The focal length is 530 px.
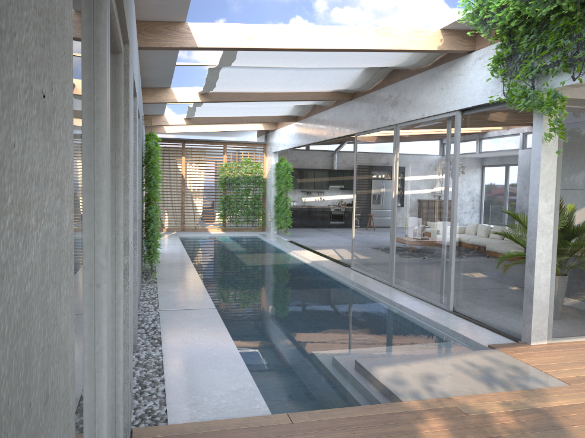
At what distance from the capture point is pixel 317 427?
364 centimetres

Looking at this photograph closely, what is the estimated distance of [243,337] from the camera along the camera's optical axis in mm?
6023

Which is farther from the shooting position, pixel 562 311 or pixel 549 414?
pixel 562 311

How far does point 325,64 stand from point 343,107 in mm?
3770

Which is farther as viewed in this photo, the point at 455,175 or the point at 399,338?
the point at 455,175

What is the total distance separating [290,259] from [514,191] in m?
6.83

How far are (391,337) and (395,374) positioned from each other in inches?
56.3

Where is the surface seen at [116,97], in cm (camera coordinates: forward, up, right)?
(300, 69, -100)

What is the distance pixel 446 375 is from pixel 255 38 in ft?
13.4

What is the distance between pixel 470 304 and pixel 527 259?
4.53ft

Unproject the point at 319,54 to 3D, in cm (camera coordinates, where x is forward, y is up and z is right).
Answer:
(703, 219, 36)

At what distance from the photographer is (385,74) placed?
911 centimetres

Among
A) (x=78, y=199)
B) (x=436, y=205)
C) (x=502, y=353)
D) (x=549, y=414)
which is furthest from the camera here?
(x=436, y=205)

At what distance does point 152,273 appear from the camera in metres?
9.61

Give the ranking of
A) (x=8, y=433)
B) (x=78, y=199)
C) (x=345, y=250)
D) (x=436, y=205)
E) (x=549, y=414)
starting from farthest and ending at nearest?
(x=345, y=250) > (x=436, y=205) > (x=549, y=414) > (x=78, y=199) > (x=8, y=433)

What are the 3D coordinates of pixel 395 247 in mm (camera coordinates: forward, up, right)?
(8820, -483, 1723)

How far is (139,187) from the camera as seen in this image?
22.2 ft

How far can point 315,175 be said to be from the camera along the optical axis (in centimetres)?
2043

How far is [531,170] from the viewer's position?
566 centimetres

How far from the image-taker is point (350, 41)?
20.5ft

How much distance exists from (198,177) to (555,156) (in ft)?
45.3

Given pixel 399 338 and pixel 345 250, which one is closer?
pixel 399 338

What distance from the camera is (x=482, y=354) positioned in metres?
5.34
